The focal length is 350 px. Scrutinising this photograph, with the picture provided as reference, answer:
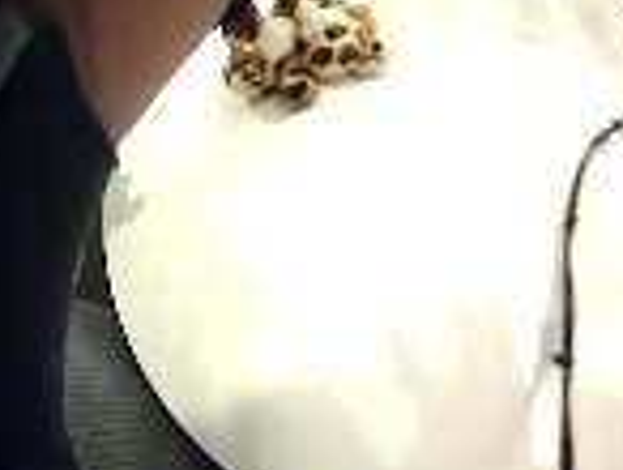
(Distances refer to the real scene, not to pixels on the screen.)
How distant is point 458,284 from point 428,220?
57 mm

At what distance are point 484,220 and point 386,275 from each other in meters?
0.092

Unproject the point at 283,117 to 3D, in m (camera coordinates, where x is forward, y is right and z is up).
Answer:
(0.344, -0.034, 0.112)

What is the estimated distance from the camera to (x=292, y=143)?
12.86 inches

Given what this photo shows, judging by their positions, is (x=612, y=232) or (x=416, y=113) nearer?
(x=612, y=232)

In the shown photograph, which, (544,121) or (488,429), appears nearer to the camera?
(488,429)

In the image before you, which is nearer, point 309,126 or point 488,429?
point 488,429

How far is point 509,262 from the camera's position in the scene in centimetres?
23.6

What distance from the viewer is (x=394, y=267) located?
0.838 feet

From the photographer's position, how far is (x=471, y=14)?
1.230ft

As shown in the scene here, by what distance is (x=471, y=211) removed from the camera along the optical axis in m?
0.261

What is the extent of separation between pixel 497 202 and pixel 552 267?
72 mm

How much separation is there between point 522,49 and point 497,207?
0.243 meters

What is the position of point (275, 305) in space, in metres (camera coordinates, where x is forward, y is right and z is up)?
(0.264, -0.029, -0.050)

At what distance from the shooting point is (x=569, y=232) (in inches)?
8.68

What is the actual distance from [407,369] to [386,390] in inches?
0.83

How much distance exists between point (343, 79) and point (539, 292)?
283mm

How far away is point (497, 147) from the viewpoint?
11.10 inches

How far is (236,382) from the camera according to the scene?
0.246 meters

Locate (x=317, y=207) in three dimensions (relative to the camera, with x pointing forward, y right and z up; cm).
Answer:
(29.1, 0.5, 2.2)

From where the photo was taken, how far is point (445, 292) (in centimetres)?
23.8
